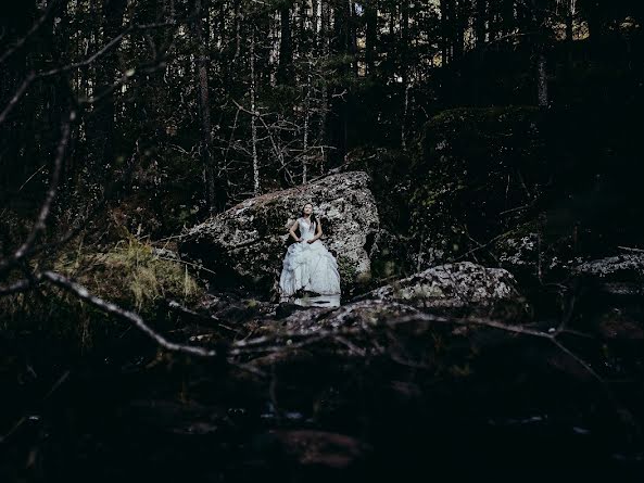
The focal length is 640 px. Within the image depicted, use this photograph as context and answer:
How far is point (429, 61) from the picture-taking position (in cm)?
2023

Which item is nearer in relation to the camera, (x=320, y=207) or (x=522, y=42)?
(x=320, y=207)

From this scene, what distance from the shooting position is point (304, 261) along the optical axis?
368 inches

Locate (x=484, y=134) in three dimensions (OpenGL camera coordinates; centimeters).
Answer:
(253, 167, -989)

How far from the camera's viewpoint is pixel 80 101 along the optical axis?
2.32 metres

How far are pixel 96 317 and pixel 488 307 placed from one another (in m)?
3.86

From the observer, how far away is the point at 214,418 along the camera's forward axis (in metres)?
3.81

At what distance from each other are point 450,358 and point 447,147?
20.5ft

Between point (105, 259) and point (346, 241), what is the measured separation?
4.22 meters

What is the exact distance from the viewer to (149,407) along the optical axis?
3.94 m

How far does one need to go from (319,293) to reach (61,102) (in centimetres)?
431

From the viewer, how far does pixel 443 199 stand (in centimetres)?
985

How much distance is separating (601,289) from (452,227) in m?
4.10

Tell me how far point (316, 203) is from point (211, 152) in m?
3.97

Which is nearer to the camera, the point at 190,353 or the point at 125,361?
the point at 190,353

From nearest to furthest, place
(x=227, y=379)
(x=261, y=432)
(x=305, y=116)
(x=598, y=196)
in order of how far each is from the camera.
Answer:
(x=598, y=196), (x=261, y=432), (x=227, y=379), (x=305, y=116)

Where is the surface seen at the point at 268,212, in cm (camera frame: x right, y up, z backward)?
(-86, 48, -1039)

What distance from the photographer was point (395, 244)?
10.4 m

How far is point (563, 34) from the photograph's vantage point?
2099cm

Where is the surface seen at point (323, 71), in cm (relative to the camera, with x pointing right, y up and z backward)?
(3, 409, -1527)

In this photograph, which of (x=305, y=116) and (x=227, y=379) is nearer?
(x=227, y=379)

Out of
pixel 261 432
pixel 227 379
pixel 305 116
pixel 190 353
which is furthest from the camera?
pixel 305 116

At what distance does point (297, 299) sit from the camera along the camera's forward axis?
9264mm
